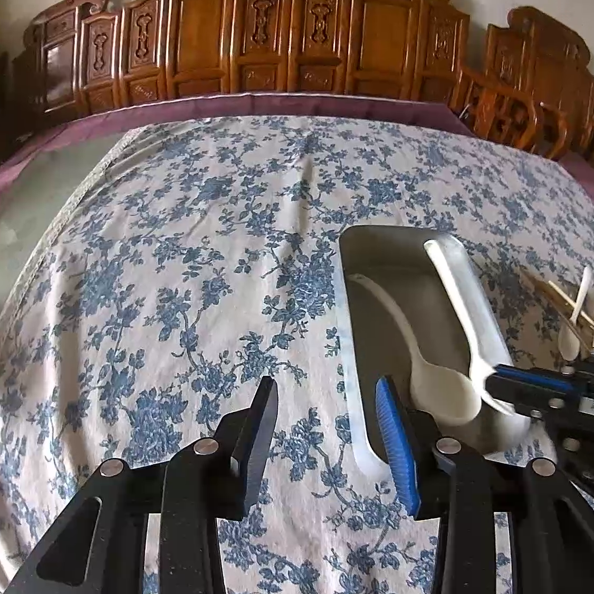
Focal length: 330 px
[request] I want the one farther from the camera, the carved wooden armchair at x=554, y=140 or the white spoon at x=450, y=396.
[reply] The carved wooden armchair
